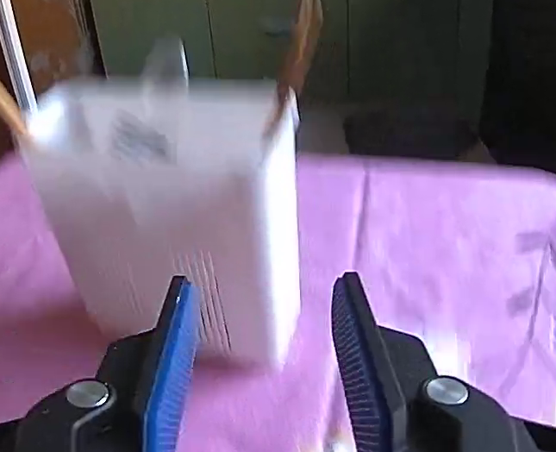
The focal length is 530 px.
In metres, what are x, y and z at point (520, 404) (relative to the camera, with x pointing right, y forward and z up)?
(0.146, 0.285, -0.111)

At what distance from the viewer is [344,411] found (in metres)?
0.297

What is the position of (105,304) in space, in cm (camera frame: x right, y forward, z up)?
(-10.9, 32.5, -5.2)

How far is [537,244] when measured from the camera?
15.31 inches

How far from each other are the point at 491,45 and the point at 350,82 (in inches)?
22.22

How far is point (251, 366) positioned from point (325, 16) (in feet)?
5.201

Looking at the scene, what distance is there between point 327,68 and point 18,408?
1.695 m

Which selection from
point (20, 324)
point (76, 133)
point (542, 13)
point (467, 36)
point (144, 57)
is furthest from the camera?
point (144, 57)

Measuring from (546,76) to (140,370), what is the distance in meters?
1.324

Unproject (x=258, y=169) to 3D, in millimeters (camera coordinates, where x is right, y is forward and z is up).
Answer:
(-8, 221, 24)

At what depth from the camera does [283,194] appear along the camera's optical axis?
253mm

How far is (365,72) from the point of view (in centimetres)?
183.4

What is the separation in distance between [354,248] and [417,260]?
1.94 inches

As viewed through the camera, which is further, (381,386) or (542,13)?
(542,13)

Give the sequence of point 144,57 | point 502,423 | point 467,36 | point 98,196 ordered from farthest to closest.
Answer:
point 144,57
point 467,36
point 98,196
point 502,423

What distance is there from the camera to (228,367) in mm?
327

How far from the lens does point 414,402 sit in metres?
0.081

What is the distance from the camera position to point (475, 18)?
153.0 centimetres

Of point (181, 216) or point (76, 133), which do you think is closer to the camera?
point (181, 216)

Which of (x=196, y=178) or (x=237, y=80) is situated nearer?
(x=196, y=178)

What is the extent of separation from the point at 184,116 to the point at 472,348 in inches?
9.01

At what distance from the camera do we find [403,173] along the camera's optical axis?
1.565ft

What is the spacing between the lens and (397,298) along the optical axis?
36.3 cm
